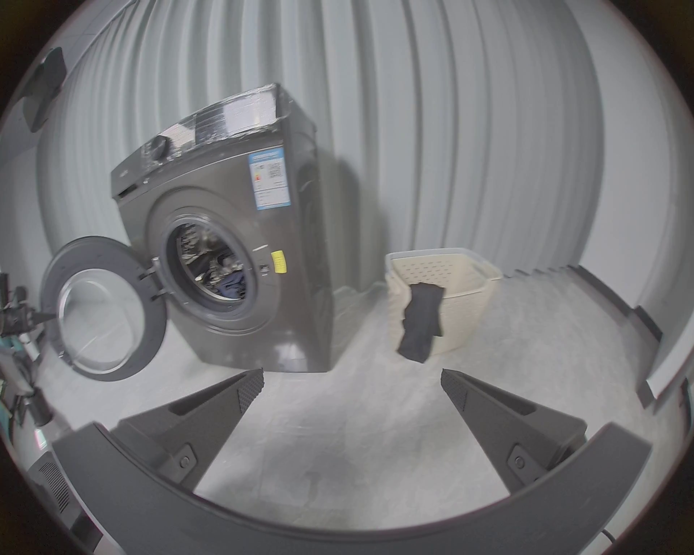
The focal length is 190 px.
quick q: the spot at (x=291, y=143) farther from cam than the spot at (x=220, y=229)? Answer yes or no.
no
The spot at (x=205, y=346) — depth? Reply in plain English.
Roughly 23 inches.
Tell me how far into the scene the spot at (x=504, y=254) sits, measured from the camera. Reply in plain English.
Approximately 40 inches.
